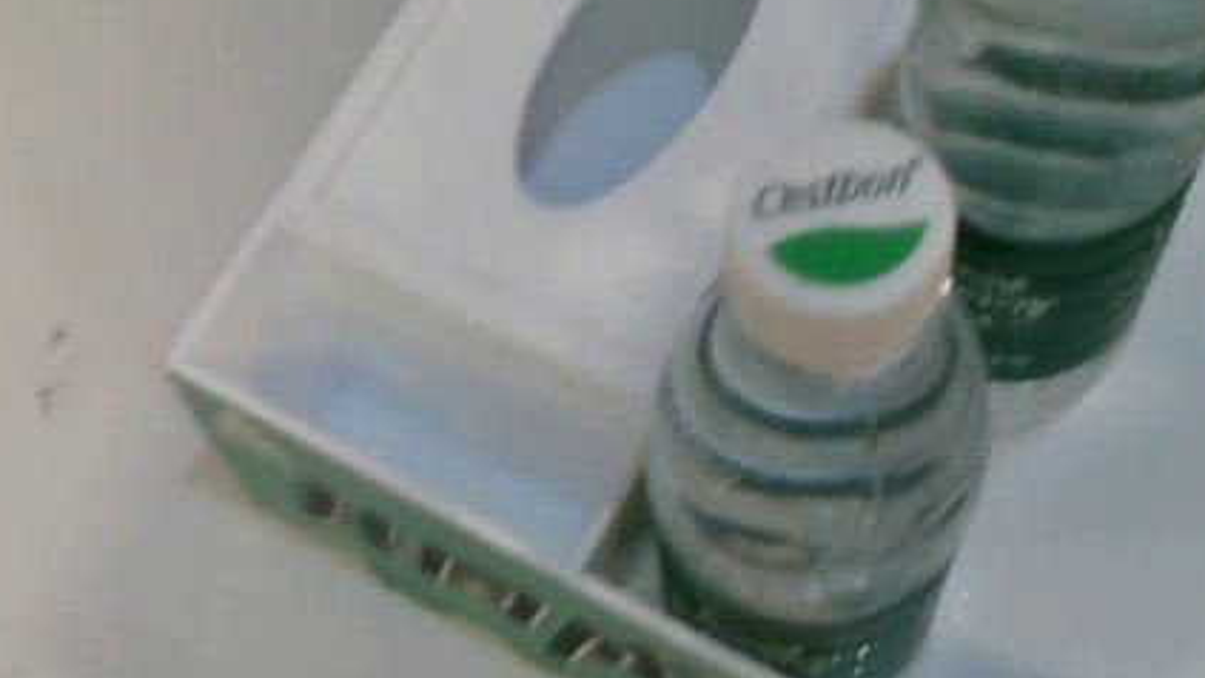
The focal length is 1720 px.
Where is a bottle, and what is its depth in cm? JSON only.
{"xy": [819, 428], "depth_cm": 27.4}
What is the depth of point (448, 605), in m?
0.427
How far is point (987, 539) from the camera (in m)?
0.419
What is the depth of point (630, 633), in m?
0.358
